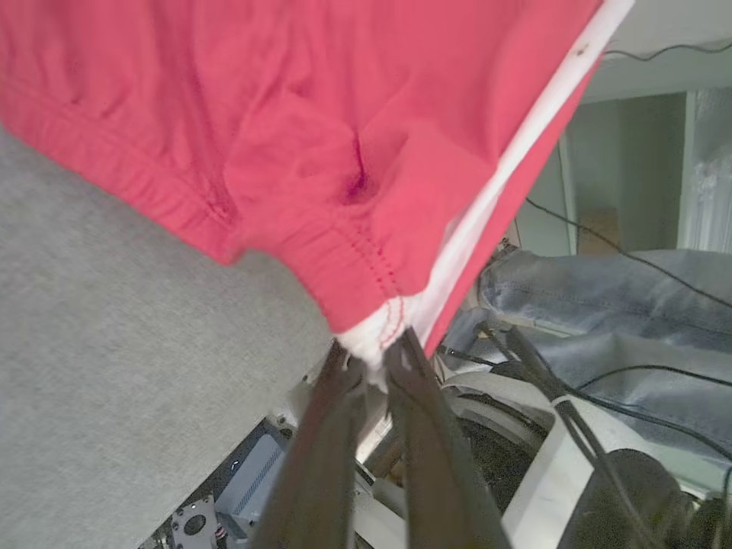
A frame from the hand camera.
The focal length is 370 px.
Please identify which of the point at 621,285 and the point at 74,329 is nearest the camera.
The point at 74,329.
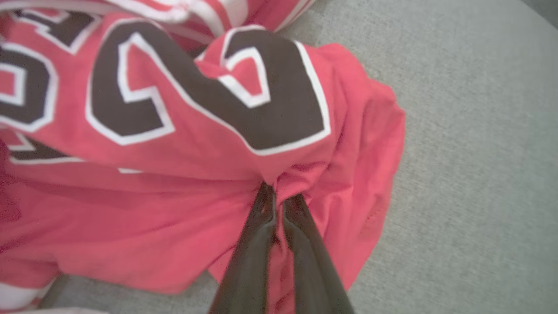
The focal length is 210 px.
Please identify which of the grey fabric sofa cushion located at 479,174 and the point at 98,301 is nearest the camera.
The point at 98,301.
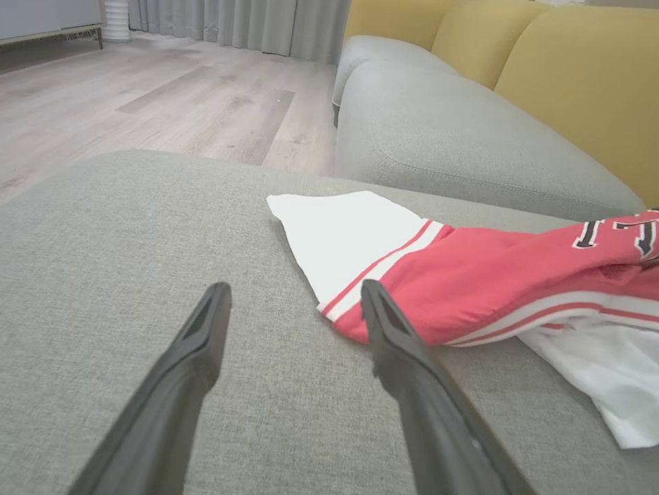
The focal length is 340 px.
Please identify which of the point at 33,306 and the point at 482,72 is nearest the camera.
The point at 33,306.
